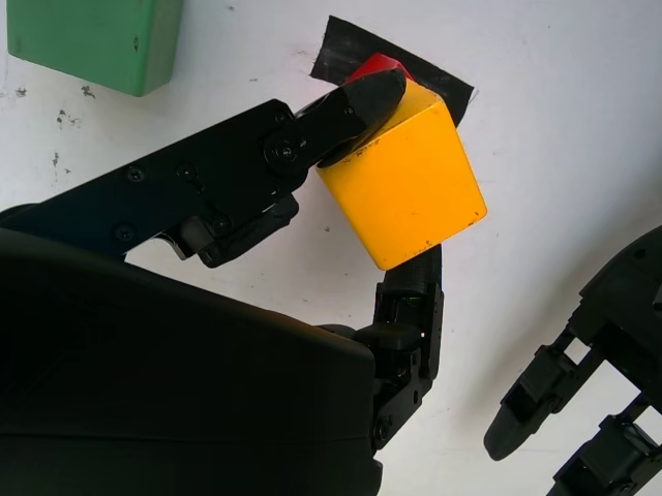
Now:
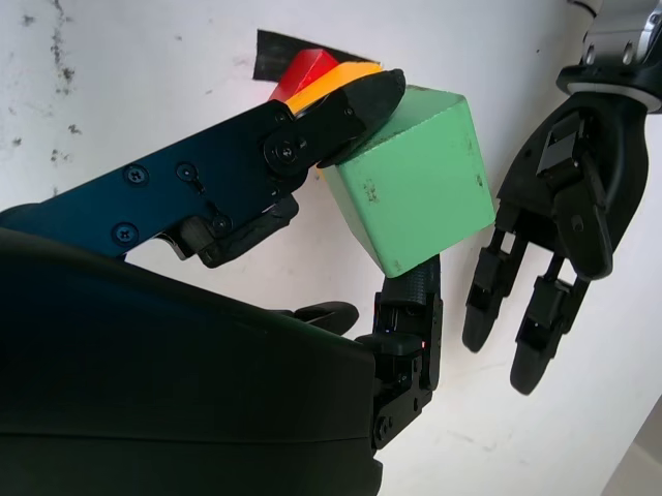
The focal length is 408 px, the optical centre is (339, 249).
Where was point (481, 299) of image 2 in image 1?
[522, 403]
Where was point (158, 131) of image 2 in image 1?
[187, 114]
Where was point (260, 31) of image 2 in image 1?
[332, 18]
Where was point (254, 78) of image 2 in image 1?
[312, 74]
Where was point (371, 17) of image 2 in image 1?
[476, 27]
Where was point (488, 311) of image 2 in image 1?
[527, 425]
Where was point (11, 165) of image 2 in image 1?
[16, 119]
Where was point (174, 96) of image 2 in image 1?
[213, 77]
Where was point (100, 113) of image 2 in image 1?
hidden
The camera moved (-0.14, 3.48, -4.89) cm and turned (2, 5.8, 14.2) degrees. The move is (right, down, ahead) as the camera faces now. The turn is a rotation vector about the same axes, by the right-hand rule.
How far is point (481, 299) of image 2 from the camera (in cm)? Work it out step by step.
Same point in image 1: (522, 403)
Lens distortion: small
Corrected for the turn = (522, 403) rotated by (-2, -5.8, -14.2) degrees = (509, 369)
Parallax in y = 369 - 299 = 70 px
Pixels from centre = 369 - 249 = 120 px
Depth = (focal length * move down - pixels from centre * move ahead) / parallax = (408 * 3.48 - 120 * (-4.89)) / 70 = (1419.84 - (-586.8)) / 70 = 2006.64 / 70 = 28.7 cm
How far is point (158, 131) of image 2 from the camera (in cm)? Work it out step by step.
Same point in image 1: (187, 114)
Lens distortion: small
Corrected for the turn = (187, 114) rotated by (-2, -5.8, -14.2) degrees = (112, 171)
Parallax in x = 112 - 158 = -46 px
Pixels from centre = 112 - 339 = -227 px
Depth = (focal length * move right - pixels from centre * move ahead) / parallax = (408 * (-0.14) - (-227) * (-4.89)) / (-46) = (-57.12 - 1110.03) / (-46) = -1167.15 / (-46) = 25.4 cm
